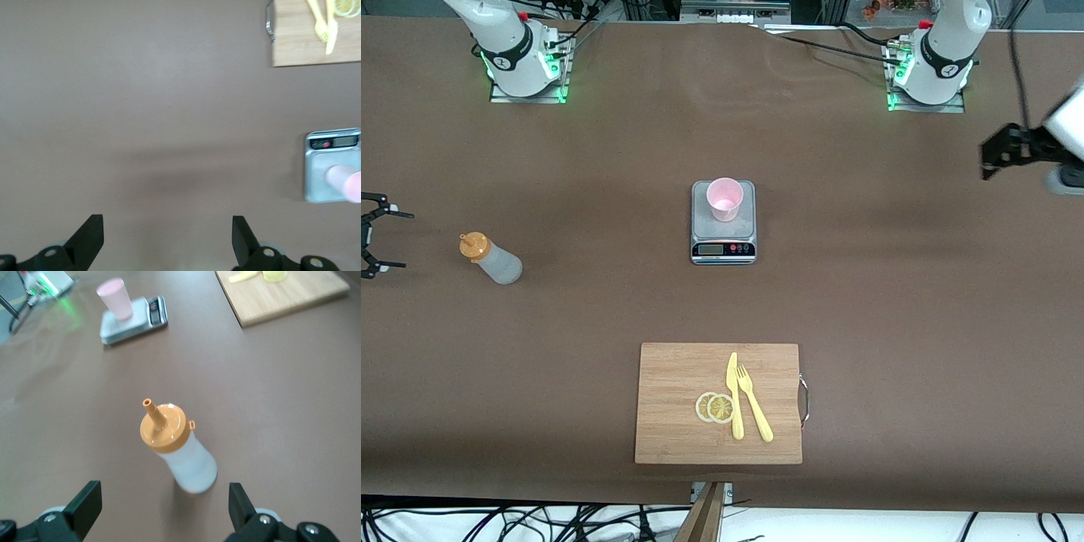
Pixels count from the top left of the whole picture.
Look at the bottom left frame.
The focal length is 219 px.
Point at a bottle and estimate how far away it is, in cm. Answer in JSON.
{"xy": [180, 451], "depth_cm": 23.8}
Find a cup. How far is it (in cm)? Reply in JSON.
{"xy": [115, 298], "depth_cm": 56.6}
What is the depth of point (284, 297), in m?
0.512
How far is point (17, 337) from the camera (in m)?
0.873
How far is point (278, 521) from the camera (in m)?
0.103
